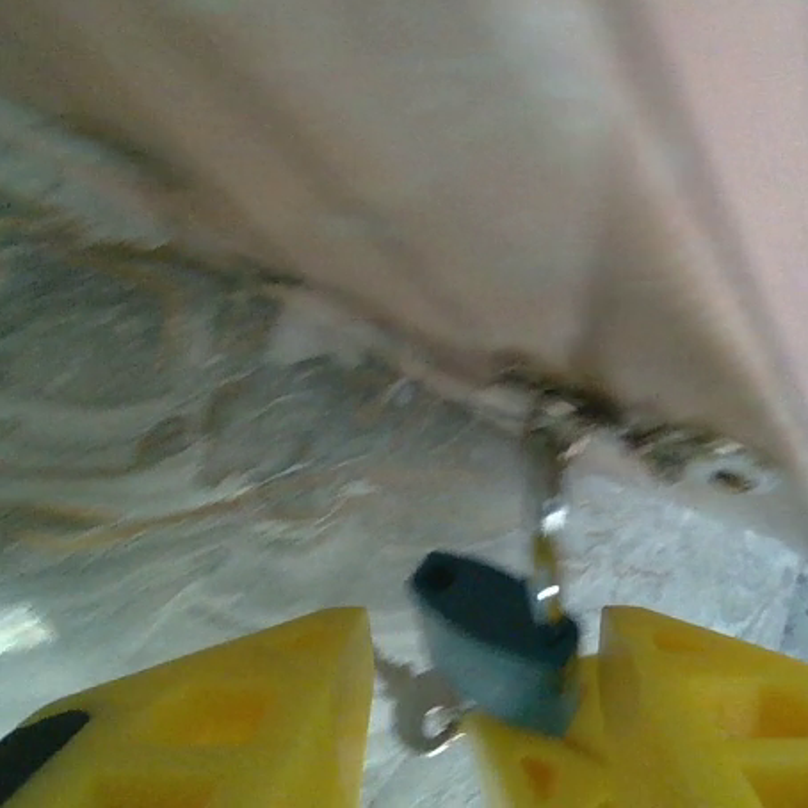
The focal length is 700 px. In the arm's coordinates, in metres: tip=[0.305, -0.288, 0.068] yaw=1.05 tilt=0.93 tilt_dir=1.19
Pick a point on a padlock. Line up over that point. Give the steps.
Padlock: at (493, 639)
Where the gripper would land: (484, 644)
Gap right in the image ≈ 0.000 m
Gap up in the image ≈ 0.001 m
Image right, in the arm's axes = (cos(yaw), sin(yaw)) = (cos(1.05), sin(1.05)) = (0.498, 0.867)
Image up, in the arm's axes = (-sin(yaw), cos(yaw)) = (-0.867, 0.498)
Move = gap right * image right + gap up * image up = 0.000 * (0.498, 0.867) + 0.001 * (-0.867, 0.498) = (-0.001, 0.000) m
Target = tip + move = (0.305, -0.288) + (-0.001, 0.000) = (0.304, -0.288) m
Distance to move = sqrt((-0.001)^2 + 0.000^2) = 0.001 m
Lined up already (within 0.02 m)? 0.001 < 0.02, so yes
